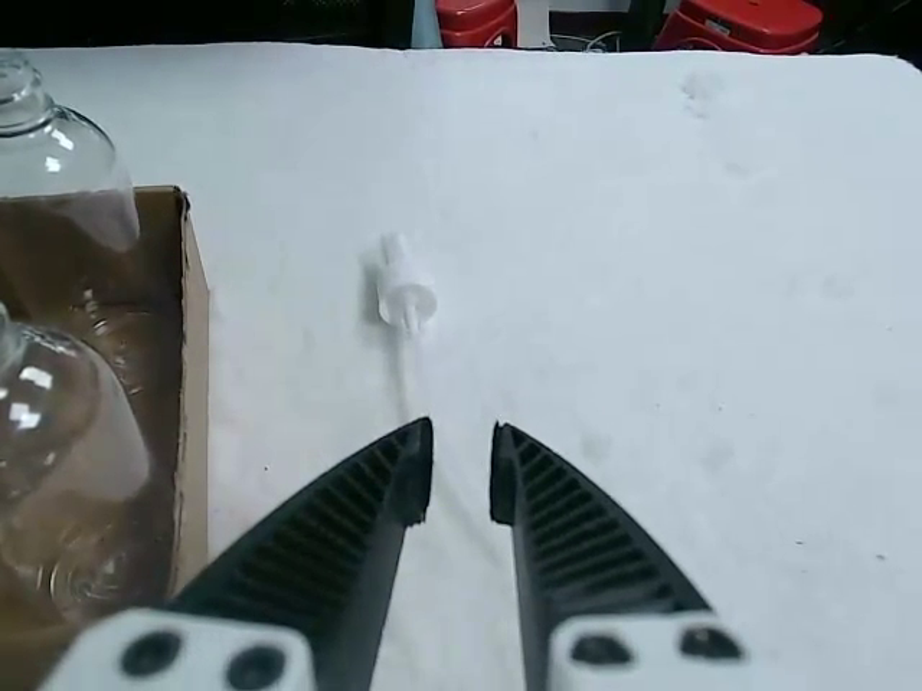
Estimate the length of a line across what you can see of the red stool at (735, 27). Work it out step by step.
Actual size ~ 36.2 cm
Edges: (664, 27), (818, 27)
Size in the image = 818 - 664 = 154 px
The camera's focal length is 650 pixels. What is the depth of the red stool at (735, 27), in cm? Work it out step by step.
Depth = focal length * actual size / size in the image = 650 * 36.2 / 154 = 152.8 cm
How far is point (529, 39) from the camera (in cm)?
191.6
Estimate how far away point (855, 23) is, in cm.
207.5
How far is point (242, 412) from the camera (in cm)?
24.8
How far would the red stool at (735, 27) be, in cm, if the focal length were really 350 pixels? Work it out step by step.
Depth = focal length * actual size / size in the image = 350 * 36.2 / 154 = 82.3 cm
